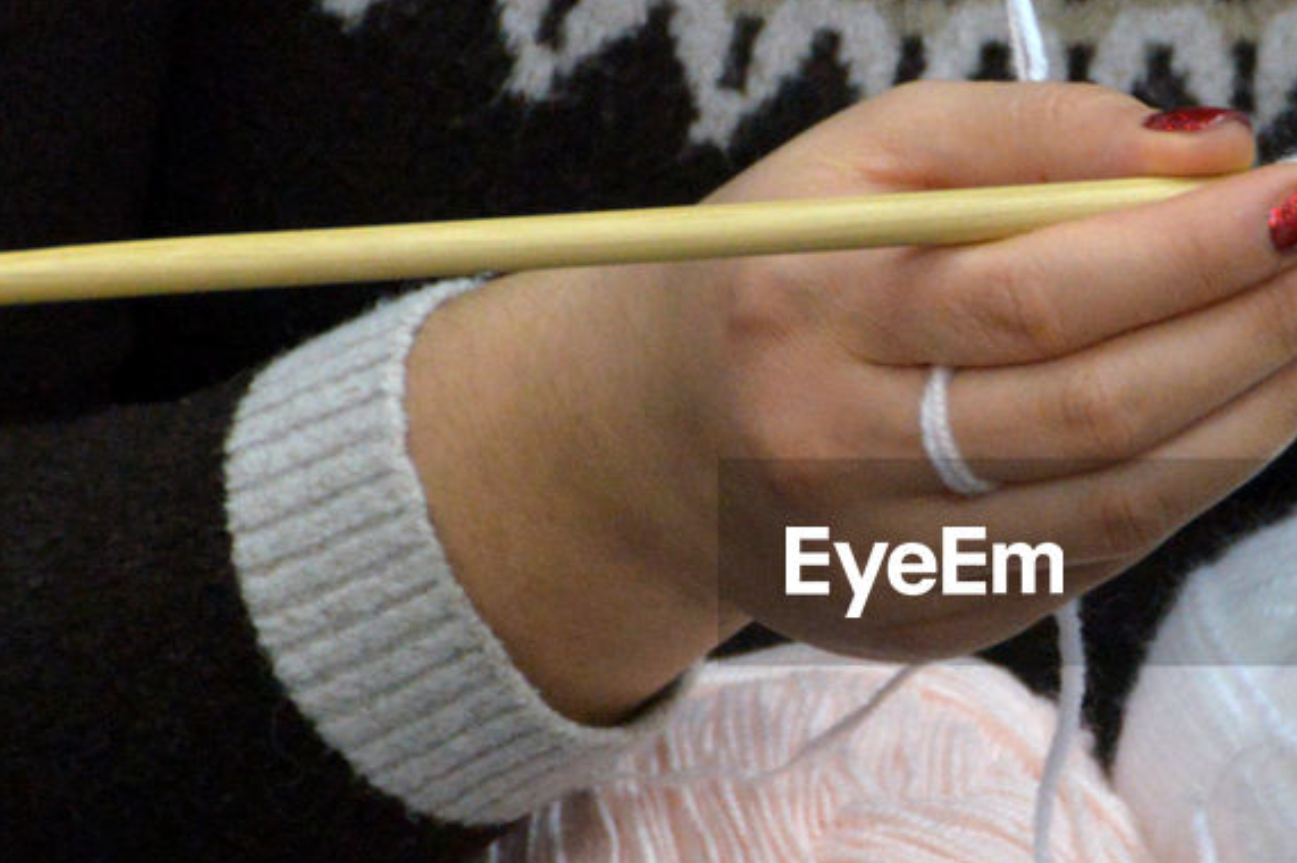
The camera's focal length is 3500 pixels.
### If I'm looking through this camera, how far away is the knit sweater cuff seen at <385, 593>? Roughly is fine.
Approximately 20 inches.

